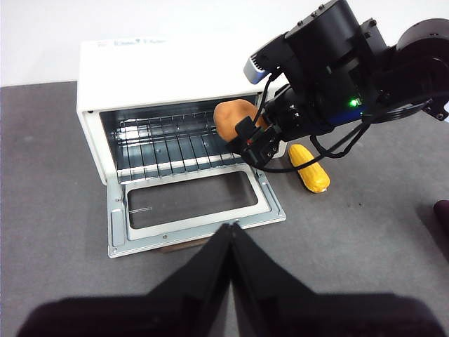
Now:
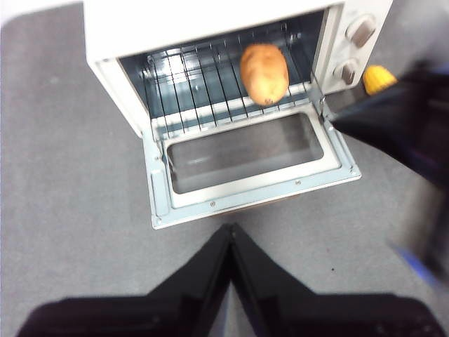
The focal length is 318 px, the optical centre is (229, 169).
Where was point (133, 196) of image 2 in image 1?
[90, 235]
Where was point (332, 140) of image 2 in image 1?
[265, 191]
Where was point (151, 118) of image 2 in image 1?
[117, 168]
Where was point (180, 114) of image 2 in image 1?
[143, 167]
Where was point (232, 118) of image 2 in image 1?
[187, 172]
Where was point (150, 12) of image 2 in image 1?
[130, 84]
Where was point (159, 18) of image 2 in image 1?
[136, 88]
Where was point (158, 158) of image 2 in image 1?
[119, 200]
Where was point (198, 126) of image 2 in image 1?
[158, 176]
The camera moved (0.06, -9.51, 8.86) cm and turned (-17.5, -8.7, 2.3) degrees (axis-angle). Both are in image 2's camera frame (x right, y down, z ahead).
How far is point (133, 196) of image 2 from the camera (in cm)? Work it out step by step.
Same point in image 1: (90, 235)
Lens distortion: small
Corrected for the turn = (90, 235) rotated by (17.5, 8.7, -2.3) degrees = (147, 140)
Shift in y = 140 - 196 = -56 px
Pixels from centre = 140 - 169 = -29 px
Depth = (focal length * move down - pixels from centre * move ahead) / shift = (318 * (-9.51) - (-29) * 8.86) / (-56) = (-3024.18 - (-256.94)) / (-56) = -2767.24 / (-56) = 49.4 cm
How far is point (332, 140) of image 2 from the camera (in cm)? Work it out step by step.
Same point in image 1: (265, 191)
Lens distortion: small
Corrected for the turn = (265, 191) rotated by (17.5, 8.7, -2.3) degrees = (316, 89)
Shift in y = 89 - 140 = -51 px
Pixels from centre = 89 - 169 = -80 px
Depth = (focal length * move down - pixels from centre * move ahead) / shift = (318 * (-9.51) - (-80) * 8.86) / (-51) = (-3024.18 - (-708.8)) / (-51) = -2315.38 / (-51) = 45.4 cm
